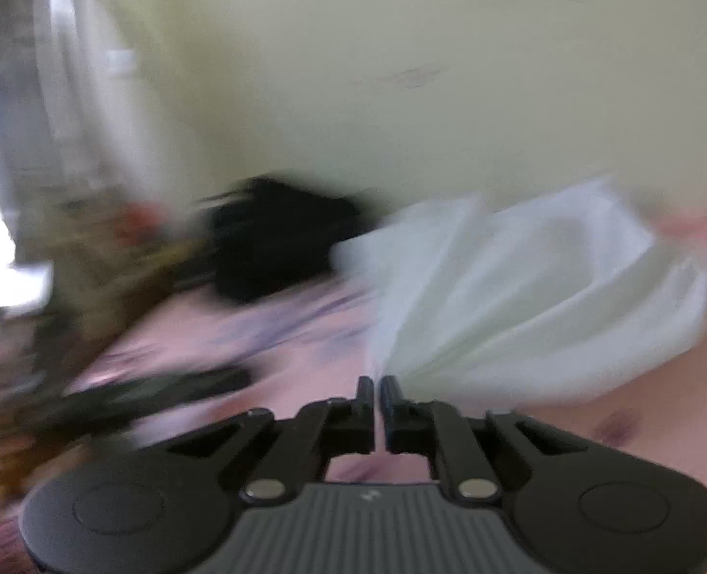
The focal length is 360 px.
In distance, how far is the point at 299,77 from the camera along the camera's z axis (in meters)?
0.47

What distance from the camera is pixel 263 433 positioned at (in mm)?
78

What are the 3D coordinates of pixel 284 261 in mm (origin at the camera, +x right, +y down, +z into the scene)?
(-87, -32, 448)

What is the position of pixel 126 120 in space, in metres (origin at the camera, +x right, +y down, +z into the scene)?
(-0.532, -0.388, 0.649)

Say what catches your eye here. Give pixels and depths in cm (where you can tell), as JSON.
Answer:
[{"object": "white garment", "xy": [532, 304]}, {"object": "black garment", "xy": [275, 246], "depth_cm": 45.0}]

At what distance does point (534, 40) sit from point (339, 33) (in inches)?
9.94

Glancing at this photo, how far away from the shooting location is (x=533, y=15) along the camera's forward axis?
24.7 cm

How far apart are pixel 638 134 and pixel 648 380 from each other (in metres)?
0.26

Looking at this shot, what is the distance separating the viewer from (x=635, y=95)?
0.749 feet

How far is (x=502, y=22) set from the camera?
27.3 cm

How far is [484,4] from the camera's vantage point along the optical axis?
269 millimetres

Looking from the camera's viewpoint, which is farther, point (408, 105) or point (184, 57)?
point (184, 57)

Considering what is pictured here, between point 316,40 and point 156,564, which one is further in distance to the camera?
point 316,40

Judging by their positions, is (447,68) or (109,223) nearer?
(447,68)

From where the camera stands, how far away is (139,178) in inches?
28.25

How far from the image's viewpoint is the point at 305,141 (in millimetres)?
551

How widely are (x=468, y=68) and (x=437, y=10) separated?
7.8cm

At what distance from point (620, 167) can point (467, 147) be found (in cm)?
18.4
